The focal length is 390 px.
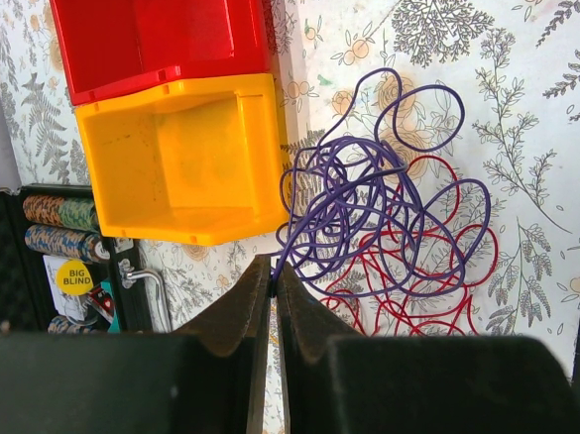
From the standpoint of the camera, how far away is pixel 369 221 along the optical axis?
0.305 m

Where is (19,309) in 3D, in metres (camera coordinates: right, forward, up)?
(-0.403, 0.558, -0.138)

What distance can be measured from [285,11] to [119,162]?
0.203 metres

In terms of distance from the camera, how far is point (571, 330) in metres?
0.252

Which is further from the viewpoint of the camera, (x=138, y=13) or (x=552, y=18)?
(x=138, y=13)

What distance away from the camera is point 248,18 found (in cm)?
27.5

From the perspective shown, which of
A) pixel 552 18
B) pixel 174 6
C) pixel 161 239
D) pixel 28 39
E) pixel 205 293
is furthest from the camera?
pixel 28 39

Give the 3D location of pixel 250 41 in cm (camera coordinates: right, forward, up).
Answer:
(-2.8, 27.8, 12.6)

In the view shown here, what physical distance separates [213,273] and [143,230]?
10.7 cm

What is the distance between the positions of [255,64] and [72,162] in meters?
0.341

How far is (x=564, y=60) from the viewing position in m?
0.221

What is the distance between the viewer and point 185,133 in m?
0.378

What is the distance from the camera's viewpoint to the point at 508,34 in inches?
9.09

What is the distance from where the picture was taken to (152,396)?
0.033m

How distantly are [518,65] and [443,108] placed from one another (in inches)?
1.82

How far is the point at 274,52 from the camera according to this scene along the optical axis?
311 millimetres

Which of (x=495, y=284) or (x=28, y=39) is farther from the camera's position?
(x=28, y=39)

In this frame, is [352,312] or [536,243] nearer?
[536,243]

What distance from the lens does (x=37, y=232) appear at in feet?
1.675

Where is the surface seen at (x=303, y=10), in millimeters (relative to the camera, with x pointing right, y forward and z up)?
(10, 290, 154)

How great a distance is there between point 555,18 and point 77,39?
0.353 m

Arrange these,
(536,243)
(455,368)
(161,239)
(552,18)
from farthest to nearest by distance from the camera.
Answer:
(161,239), (536,243), (552,18), (455,368)

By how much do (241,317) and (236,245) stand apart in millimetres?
301
